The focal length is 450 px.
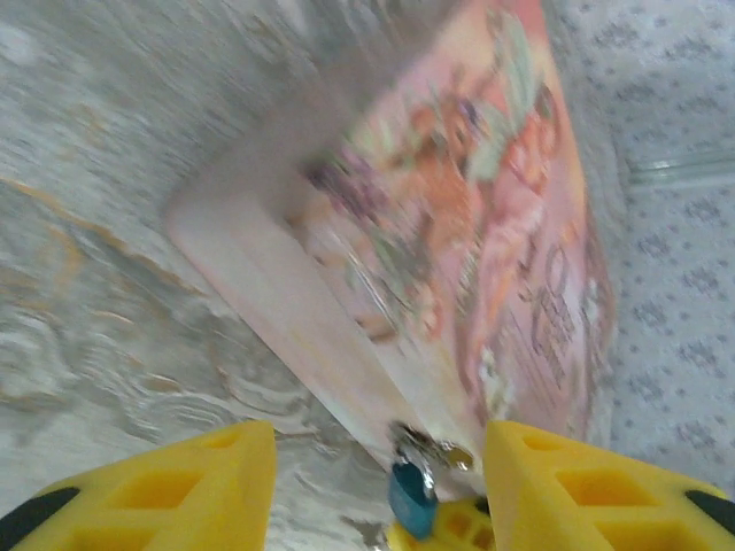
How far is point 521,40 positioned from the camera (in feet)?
0.620

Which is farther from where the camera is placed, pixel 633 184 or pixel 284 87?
pixel 633 184

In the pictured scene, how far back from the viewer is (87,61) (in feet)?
0.471

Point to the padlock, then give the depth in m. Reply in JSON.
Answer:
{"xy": [410, 497], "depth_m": 0.182}

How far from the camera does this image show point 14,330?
13.0cm

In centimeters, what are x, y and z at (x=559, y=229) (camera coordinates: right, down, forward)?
(9.6, -2.4, 23.2)

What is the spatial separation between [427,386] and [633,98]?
2.158ft

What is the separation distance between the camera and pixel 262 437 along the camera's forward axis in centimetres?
8.4

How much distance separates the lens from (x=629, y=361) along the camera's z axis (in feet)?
2.353

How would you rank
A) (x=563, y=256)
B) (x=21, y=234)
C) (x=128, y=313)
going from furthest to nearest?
1. (x=563, y=256)
2. (x=128, y=313)
3. (x=21, y=234)

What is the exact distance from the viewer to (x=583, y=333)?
26.2 centimetres

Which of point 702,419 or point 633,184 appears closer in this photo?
point 702,419

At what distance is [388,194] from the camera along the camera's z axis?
0.122 meters

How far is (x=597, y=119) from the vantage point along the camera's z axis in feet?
1.963

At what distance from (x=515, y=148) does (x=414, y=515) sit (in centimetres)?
15.7

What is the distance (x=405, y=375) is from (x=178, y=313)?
0.088m

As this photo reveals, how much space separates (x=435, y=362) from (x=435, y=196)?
5.2 centimetres

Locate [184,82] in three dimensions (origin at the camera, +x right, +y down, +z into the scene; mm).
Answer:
(-71, -73, 168)
